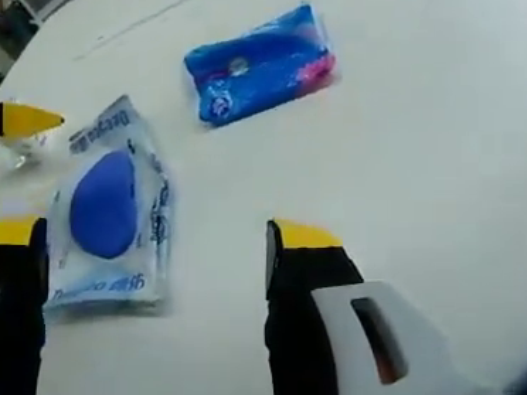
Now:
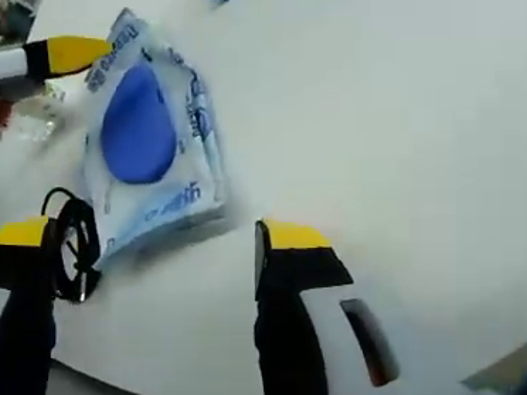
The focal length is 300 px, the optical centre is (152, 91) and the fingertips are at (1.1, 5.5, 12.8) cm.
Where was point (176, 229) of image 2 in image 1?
[117, 306]
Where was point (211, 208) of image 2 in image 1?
[150, 299]
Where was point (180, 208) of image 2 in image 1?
[125, 290]
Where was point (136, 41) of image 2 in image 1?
[125, 129]
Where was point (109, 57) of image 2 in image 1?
[97, 131]
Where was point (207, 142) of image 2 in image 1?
[160, 246]
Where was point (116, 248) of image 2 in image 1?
[62, 301]
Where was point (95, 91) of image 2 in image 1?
[75, 153]
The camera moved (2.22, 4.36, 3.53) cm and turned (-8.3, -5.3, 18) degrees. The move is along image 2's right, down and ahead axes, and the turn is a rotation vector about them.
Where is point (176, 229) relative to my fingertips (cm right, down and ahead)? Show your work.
Match in image 1: (117, 306)
Lens distortion: too large to triangulate
Estimated depth ≈ 15.2 cm
Right of the camera ≈ 1.3 cm
Down from the camera ≈ 7.6 cm
From the fingertips = (right, down, depth) − fingertips = (1.3, 7.6, 15.2) − (1.1, 5.5, 12.8) = (0.2, 2.1, 2.4) cm
Between the fingers? no
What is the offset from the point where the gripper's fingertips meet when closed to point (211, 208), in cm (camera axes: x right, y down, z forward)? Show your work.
Match in image 1: (150, 299)
Lens distortion: too large to triangulate
Estimated depth ≈ 13.8 cm
Right of the camera ≈ 2.9 cm
Down from the camera ≈ 5.8 cm
From the fingertips = (right, down, depth) − fingertips = (2.9, 5.8, 13.8) − (1.1, 5.5, 12.8) = (1.8, 0.3, 1.0) cm
Between the fingers? maybe
